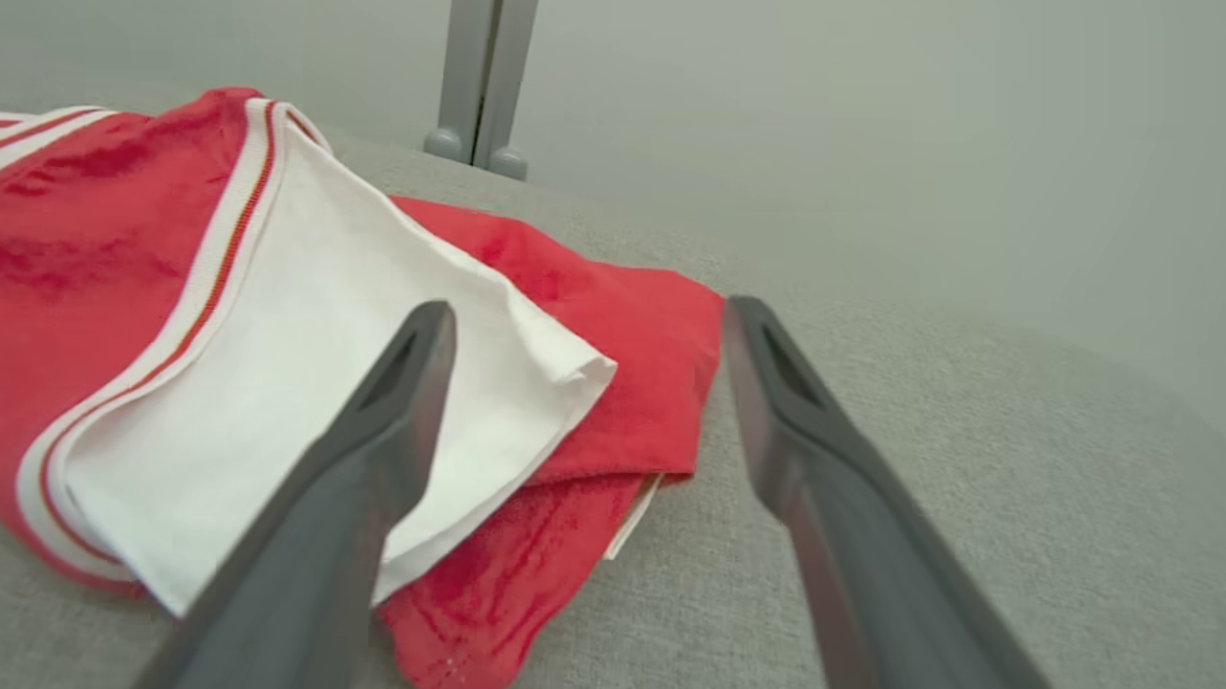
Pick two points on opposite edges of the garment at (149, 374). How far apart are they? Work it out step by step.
Actual span ≈ 13.6 cm
Opposite edges: (73, 577), (255, 93)
Span in the image = sqrt((255 - 73)^2 + (577 - 93)^2) = 517 px
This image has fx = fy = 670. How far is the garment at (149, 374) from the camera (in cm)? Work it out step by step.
Depth = focal length * actual span / span in the image = 670 * 13.6 / 517 = 17.6 cm
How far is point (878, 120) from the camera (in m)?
0.602
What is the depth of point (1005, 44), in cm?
55.0
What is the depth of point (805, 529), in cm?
7.6
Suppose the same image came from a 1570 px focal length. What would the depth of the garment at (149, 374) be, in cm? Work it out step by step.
Depth = focal length * actual span / span in the image = 1570 * 13.6 / 517 = 41.3 cm
